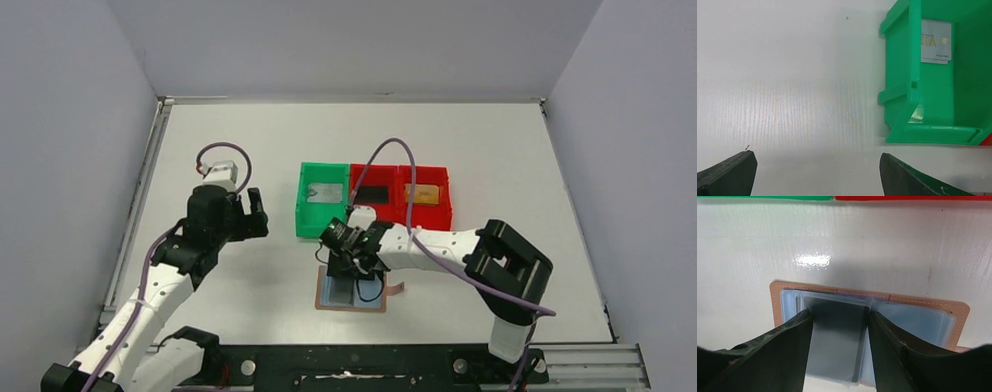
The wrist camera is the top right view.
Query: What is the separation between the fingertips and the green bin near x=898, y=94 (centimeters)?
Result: 13.4 cm
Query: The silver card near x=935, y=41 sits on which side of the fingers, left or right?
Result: right
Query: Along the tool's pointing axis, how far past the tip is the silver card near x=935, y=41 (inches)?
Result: 8.0 in
